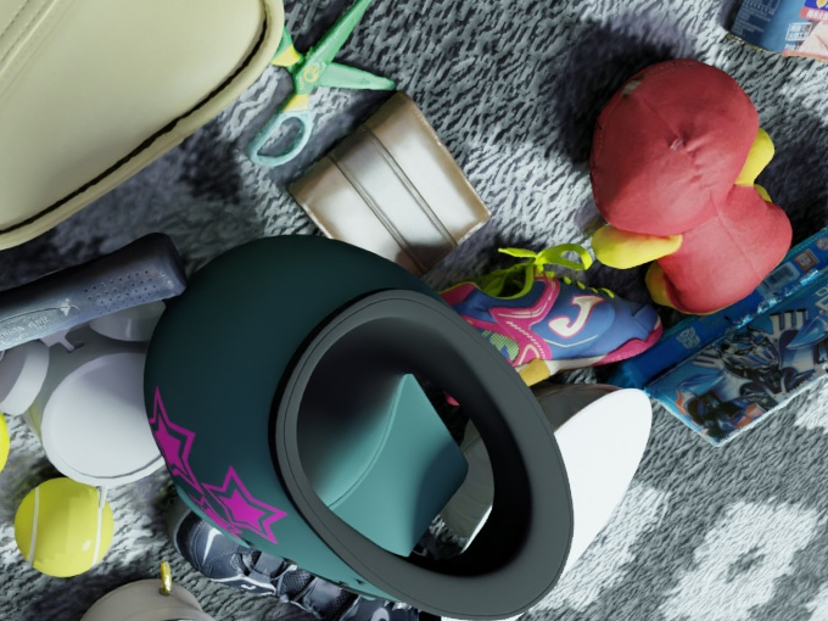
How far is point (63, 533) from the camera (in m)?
0.710
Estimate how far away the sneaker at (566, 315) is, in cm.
80.3
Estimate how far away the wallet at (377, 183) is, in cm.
73.4
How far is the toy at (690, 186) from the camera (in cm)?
79.4
